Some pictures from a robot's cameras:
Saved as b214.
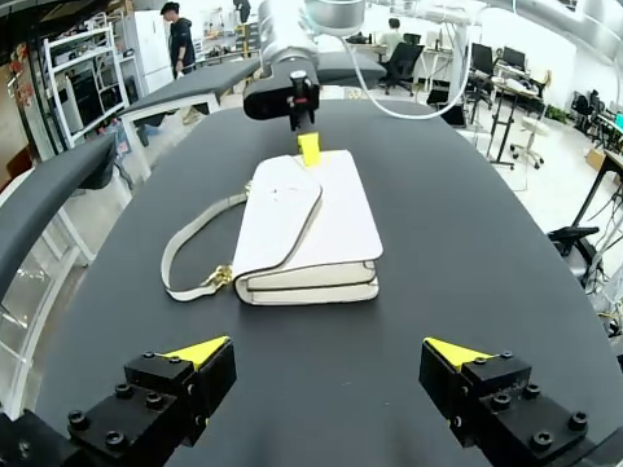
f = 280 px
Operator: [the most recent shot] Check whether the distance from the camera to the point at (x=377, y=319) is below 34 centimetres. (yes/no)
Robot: Yes.
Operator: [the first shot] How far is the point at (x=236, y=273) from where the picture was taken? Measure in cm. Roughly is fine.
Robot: Approx. 24 centimetres.
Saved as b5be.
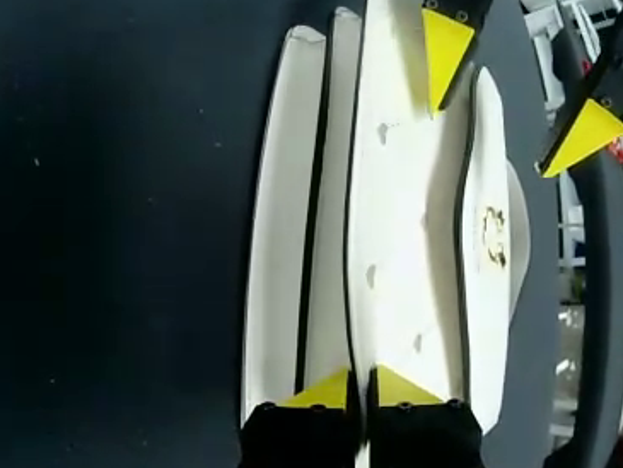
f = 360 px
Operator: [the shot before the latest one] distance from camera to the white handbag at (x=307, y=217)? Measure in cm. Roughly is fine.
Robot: Approx. 27 centimetres.
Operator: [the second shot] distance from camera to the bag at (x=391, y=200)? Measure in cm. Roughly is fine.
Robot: Approx. 12 centimetres.
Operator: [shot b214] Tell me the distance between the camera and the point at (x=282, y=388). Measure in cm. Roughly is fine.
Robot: Approx. 20 centimetres.
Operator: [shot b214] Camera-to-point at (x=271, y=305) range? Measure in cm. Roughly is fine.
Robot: Approx. 27 centimetres.
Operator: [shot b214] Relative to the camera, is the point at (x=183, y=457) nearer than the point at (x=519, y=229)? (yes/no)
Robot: Yes.
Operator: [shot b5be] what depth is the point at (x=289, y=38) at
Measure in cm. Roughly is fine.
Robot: Approx. 16 centimetres.
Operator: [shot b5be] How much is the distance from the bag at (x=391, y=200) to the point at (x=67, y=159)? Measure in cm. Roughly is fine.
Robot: Approx. 12 centimetres.
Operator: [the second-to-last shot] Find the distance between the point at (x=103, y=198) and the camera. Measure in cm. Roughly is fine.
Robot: Approx. 213 centimetres.
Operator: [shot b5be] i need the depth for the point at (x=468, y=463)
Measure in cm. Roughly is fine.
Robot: Approx. 6 centimetres.
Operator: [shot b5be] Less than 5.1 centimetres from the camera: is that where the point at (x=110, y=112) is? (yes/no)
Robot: No.
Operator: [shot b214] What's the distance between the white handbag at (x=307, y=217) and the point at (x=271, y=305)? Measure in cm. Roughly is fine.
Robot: Approx. 10 centimetres.
